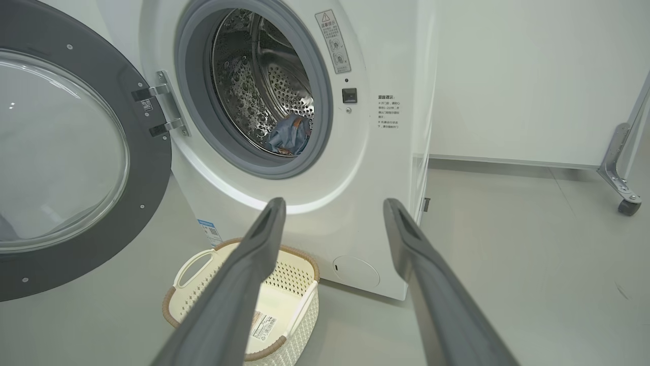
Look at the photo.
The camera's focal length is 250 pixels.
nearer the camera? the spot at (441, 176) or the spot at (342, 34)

The spot at (342, 34).

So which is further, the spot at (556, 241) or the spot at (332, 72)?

Farther: the spot at (556, 241)

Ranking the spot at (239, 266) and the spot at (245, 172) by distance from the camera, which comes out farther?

My answer is the spot at (245, 172).

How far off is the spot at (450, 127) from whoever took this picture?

Approximately 1036 mm.

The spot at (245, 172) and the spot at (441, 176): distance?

Roughly 919 mm in a straight line.

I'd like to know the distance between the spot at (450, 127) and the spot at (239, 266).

Somewhere around 1154 mm.

